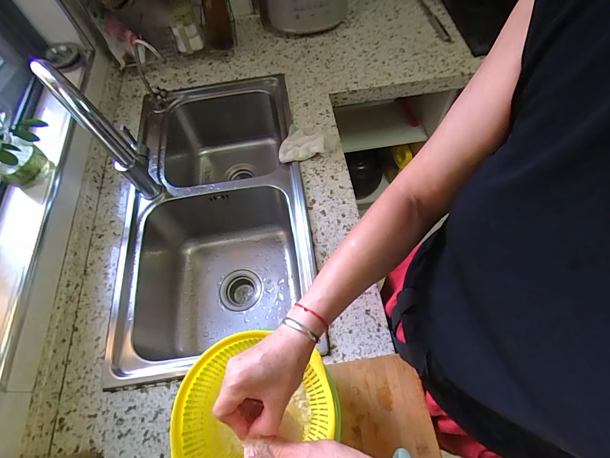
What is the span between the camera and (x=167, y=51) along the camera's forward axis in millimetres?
890

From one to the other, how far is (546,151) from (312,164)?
570mm

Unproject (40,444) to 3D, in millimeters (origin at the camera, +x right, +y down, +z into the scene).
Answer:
(-415, 337, 499)

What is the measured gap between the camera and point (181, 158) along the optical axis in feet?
3.251

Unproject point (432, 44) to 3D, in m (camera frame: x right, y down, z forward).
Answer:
(0.371, -0.538, 0.928)

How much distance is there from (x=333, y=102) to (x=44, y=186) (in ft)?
2.312

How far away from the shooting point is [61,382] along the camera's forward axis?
0.551m

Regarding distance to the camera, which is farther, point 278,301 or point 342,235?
point 278,301

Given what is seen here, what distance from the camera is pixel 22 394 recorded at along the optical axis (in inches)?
19.56

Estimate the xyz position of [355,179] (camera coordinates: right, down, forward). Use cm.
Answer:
(21.0, -20.6, 131.9)

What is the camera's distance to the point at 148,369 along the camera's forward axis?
1.852 feet

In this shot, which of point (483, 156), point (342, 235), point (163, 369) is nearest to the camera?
point (483, 156)

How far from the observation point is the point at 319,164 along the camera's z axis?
746 millimetres

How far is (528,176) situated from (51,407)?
0.727 metres

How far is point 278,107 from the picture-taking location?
1.012 metres

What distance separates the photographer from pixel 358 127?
126.8 cm

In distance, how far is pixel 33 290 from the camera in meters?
0.562

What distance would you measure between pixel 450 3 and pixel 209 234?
3.211 ft

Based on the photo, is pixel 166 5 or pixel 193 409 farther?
pixel 166 5

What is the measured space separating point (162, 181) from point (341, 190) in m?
0.428

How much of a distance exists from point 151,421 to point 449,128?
60.8cm

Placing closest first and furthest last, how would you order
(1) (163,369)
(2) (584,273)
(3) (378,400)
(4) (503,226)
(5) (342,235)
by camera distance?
(2) (584,273) → (4) (503,226) → (3) (378,400) → (1) (163,369) → (5) (342,235)

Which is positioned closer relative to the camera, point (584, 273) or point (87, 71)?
point (584, 273)
